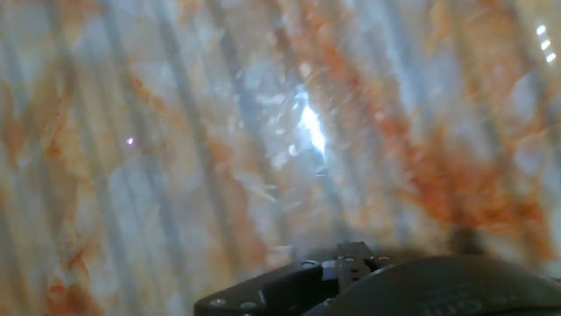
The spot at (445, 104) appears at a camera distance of 12.7 inches.
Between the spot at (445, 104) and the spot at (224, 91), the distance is 7.1 inches.
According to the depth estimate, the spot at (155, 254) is 13.0 inches from the camera.
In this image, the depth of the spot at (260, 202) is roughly 12.8 inches.
